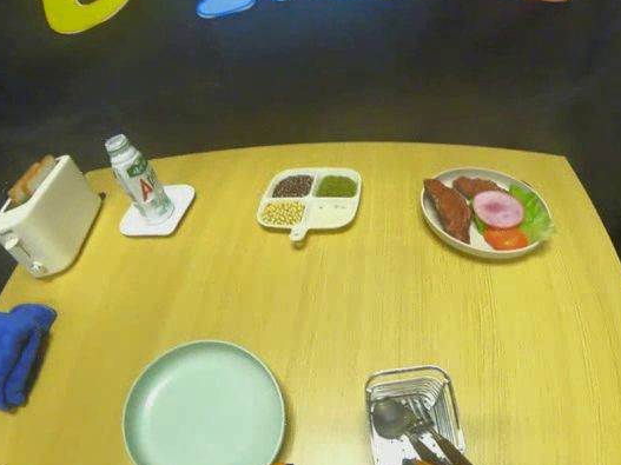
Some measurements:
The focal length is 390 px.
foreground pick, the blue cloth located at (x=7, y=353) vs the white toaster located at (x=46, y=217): The blue cloth.
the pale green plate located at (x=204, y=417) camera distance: 0.377 m.
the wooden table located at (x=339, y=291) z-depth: 0.491 m.
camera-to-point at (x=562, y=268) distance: 0.455 m.
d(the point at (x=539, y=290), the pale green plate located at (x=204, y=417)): 0.455 m.
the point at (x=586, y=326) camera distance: 0.379 m.
